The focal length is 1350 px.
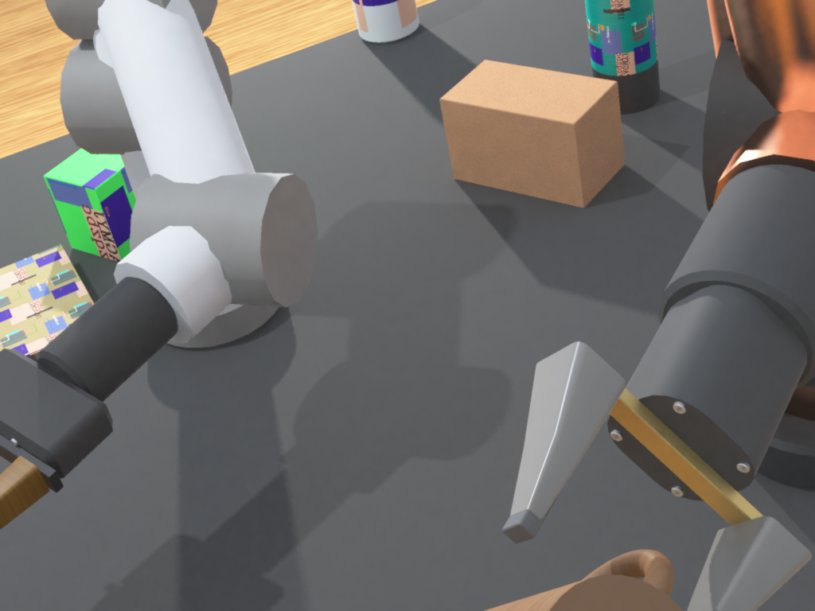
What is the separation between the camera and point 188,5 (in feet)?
3.083

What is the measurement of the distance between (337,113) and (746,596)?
3.002ft

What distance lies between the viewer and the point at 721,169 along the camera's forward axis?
0.622 m

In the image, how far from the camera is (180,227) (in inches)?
33.64

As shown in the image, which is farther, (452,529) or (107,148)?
(107,148)

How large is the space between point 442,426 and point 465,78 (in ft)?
1.188

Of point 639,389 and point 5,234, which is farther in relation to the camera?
point 5,234

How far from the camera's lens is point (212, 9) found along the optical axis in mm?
982

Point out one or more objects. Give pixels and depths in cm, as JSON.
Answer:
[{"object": "box", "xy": [534, 131], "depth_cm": 111.2}]

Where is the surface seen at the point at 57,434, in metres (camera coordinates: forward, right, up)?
(0.772, -0.200, -0.074)

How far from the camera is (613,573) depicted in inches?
19.53

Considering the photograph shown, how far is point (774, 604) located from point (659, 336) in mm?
304

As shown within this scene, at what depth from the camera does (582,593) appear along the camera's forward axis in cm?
42.1

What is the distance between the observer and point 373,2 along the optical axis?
1.409 m

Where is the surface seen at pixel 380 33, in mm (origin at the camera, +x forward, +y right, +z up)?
(1430, -29, 288)

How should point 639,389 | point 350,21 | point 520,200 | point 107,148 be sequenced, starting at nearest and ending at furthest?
point 639,389, point 107,148, point 520,200, point 350,21

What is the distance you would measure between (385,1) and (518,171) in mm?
348

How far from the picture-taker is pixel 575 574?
822 mm
